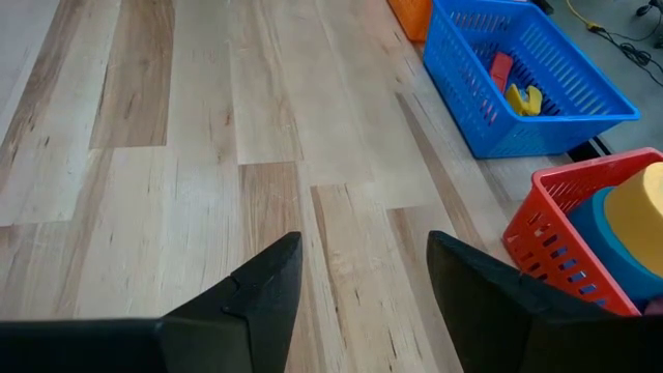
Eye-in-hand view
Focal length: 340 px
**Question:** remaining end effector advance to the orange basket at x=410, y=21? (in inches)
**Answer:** About 10.8 in

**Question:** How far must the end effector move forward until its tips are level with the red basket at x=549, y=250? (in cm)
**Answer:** About 6.4 cm

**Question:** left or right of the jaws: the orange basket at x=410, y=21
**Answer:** Right

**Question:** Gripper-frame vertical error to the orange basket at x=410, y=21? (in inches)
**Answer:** Up 3.7 in

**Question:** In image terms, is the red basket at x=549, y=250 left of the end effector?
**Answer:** No

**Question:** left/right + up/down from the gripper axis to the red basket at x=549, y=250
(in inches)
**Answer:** Right 4.1 in; down 1.6 in

